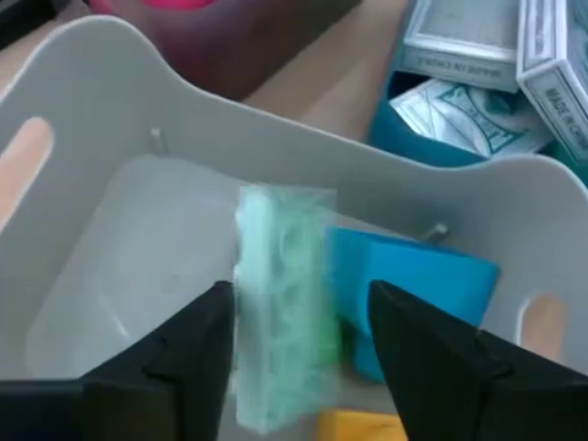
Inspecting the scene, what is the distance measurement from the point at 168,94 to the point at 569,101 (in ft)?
0.57

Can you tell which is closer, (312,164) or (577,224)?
(577,224)

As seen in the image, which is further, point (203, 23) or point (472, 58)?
point (472, 58)

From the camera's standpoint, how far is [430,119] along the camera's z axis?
0.22m

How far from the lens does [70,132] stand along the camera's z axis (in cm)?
15.2

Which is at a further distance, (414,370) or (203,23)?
(203,23)

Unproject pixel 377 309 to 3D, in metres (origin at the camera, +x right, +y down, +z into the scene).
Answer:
(0.021, 0.022, 0.100)

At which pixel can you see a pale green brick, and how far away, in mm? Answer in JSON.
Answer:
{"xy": [283, 305], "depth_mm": 108}

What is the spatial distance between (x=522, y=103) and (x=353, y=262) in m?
0.15

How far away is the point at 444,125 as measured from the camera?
216mm

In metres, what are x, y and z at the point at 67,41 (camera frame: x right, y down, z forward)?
(-0.077, -0.062, 0.129)

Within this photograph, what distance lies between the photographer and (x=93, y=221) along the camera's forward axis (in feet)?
0.62

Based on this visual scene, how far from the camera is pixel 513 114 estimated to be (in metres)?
0.22

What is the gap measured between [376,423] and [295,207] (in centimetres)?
9.4

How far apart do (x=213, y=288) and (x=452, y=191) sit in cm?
11.1

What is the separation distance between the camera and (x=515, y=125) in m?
0.22

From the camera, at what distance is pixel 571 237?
0.435ft

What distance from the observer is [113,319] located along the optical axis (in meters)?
0.17
